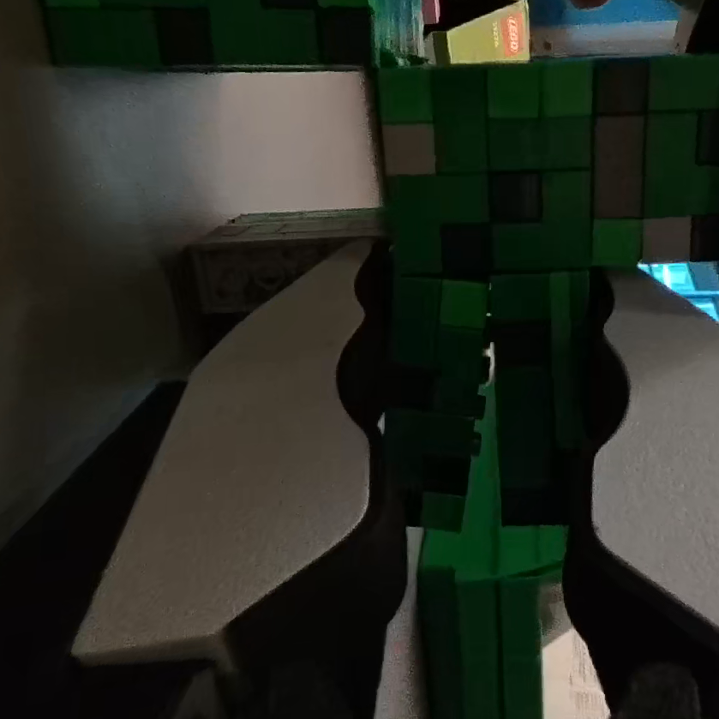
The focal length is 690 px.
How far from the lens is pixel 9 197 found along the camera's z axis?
10.3 cm

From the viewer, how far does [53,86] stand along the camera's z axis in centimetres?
11.1

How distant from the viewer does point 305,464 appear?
0.084m

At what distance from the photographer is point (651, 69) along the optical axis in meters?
0.090

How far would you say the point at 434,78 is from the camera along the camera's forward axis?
0.098 meters
